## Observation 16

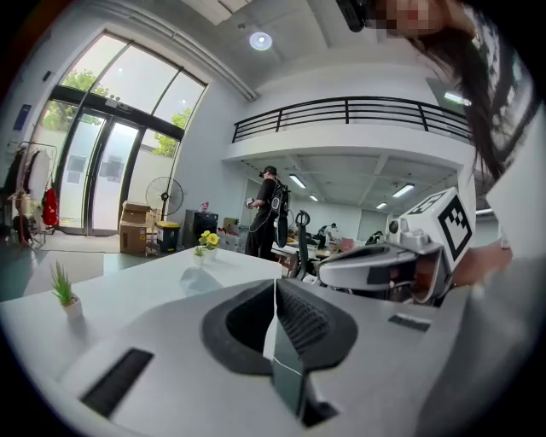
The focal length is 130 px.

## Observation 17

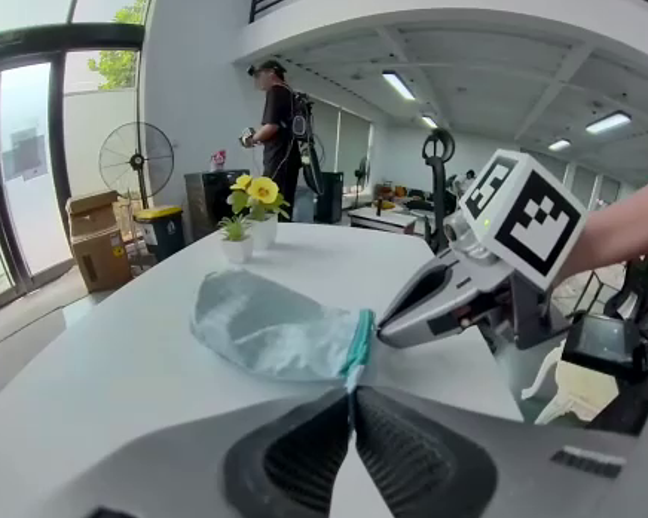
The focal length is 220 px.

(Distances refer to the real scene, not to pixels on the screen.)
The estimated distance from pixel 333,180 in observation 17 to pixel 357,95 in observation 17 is 2.17 metres.
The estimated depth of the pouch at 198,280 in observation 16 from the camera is 0.36 metres.
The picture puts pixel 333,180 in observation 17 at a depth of 4.14 metres.
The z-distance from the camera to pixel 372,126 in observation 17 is 4.92 metres.
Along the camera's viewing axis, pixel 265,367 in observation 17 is 0.18 metres out.
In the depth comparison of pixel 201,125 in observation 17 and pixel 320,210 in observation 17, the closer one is pixel 201,125 in observation 17.
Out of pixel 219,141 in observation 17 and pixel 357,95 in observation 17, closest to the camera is pixel 219,141 in observation 17.
